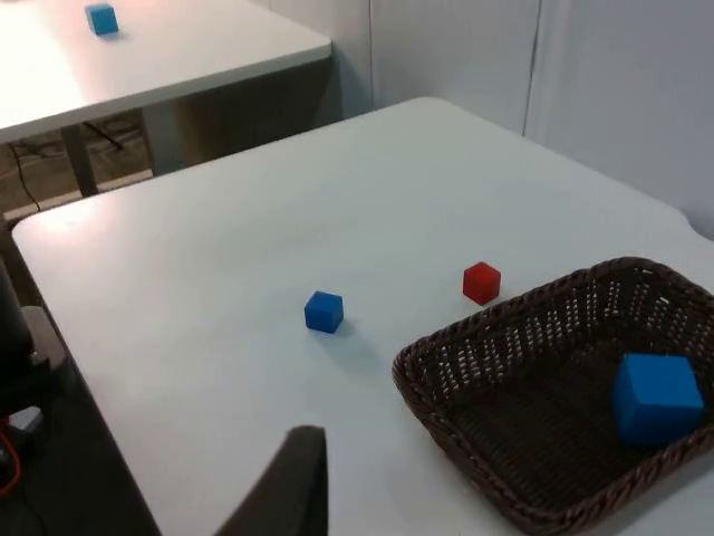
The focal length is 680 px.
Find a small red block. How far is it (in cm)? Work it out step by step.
Pixel: (481, 283)
Edges: (480, 304), (483, 263)
Size in the image = √((483 - 480)² + (304 - 263)²) = 41 px
Real size ≈ 4.3 cm
Distance = focal length × real size / size in the image = 680 × 4.3 / 41 = 71.3 cm
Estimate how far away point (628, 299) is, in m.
0.649
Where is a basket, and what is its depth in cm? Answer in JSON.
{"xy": [547, 414], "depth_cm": 57.4}
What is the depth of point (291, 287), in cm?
74.2
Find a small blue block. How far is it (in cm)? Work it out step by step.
Pixel: (322, 312)
Edges: (304, 308), (343, 316)
Size in the image = √((343 - 304)² + (316 - 308)²) = 40 px
Real size ≈ 4.1 cm
Distance = focal length × real size / size in the image = 680 × 4.1 / 40 = 69.7 cm
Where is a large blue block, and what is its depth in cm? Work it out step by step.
Pixel: (656, 398)
Edges: (611, 399), (703, 399)
Size in the image = 703 - 611 = 92 px
Real size ≈ 7.0 cm
Distance = focal length × real size / size in the image = 680 × 7.0 / 92 = 51.7 cm
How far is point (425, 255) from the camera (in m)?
0.784
